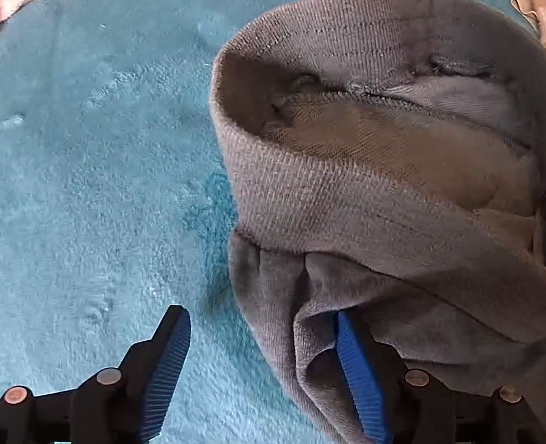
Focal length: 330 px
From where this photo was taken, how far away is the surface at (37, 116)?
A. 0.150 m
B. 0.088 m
A. 0.150 m
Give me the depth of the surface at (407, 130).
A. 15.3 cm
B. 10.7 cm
A. 15.3 cm
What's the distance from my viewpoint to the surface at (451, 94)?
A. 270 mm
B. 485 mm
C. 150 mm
C. 150 mm
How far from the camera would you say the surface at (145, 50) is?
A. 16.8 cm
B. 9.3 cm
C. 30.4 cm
A. 16.8 cm
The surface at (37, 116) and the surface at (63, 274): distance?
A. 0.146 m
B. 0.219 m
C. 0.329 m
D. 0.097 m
D. 0.097 m
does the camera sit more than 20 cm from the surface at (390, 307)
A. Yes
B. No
B. No
